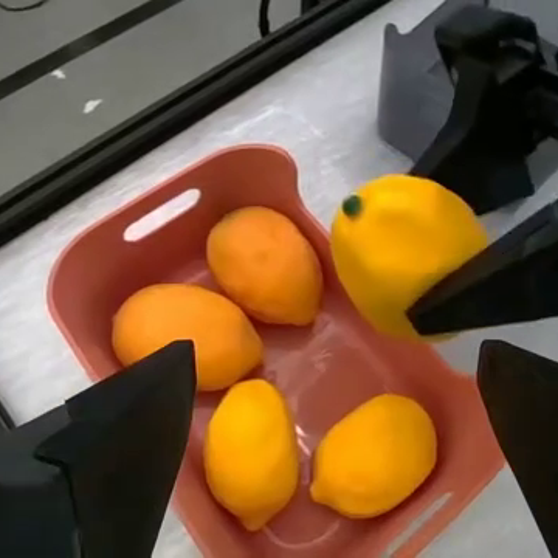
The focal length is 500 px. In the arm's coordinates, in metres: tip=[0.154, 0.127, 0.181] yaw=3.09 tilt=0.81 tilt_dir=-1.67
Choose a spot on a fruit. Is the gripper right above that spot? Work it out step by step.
Fruit: at (169, 312)
Spot straight below the gripper: (301, 461)
Gap right in the picture ~ -0.068 m
Gap up in the picture ~ 0.070 m
Picture right, in the arm's axes = (cos(yaw), sin(yaw)) = (cos(3.09), sin(3.09)) = (-0.999, 0.052)
Picture up, in the arm's axes = (-sin(yaw), cos(yaw)) = (-0.052, -0.999)
Move = gap right * picture right + gap up * picture up = -0.068 * (-0.999, 0.052) + 0.070 * (-0.052, -0.999) = (0.064, -0.073) m
New position = tip + move = (0.154, 0.127) + (0.064, -0.073) = (0.218, 0.054) m
Distance to move = sqrt(0.064**2 + (-0.073)**2) = 0.097 m
Lined up (within 0.02 m)? 0.097 >= 0.02, so no
